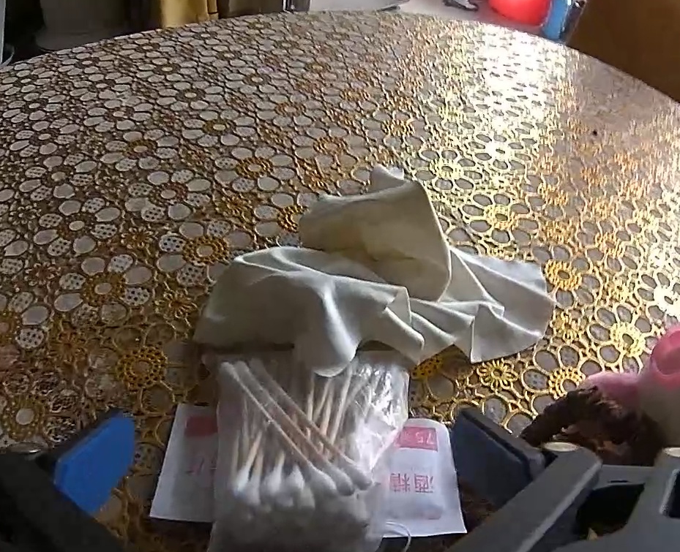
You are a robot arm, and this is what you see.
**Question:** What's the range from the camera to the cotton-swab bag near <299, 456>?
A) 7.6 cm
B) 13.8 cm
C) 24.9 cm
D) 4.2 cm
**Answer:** B)

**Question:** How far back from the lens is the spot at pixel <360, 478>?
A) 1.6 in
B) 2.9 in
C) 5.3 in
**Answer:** C)

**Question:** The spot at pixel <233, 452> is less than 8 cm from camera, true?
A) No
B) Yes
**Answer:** A)

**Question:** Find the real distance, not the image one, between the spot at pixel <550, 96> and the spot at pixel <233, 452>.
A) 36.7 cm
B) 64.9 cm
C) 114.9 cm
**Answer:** A)

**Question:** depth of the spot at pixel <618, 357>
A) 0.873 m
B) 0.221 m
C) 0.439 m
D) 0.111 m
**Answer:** B)

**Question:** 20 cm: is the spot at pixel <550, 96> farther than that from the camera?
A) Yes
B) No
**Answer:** A)

